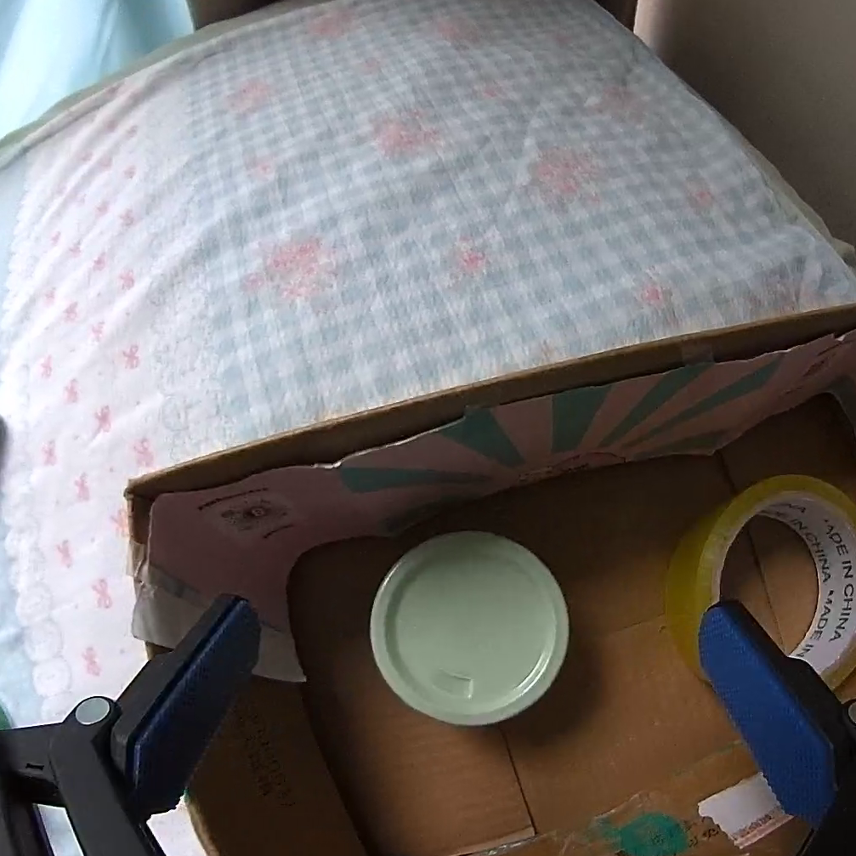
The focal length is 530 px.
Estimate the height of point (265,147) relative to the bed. Measured up from the bed, point (265,147) is at 0.0 inches.
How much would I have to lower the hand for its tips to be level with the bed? The tool tip's height over the bed is 3.7 inches.
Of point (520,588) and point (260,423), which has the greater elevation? Of point (520,588) and point (260,423), point (520,588) is higher.
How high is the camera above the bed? The lens's height over the bed is 9.0 inches.
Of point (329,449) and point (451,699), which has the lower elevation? The one that's lower is point (451,699).
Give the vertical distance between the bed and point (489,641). Relative to the bed, the height of point (489,641) is 1.7 inches.
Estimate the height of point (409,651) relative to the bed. Point (409,651) is 1.7 inches above the bed.
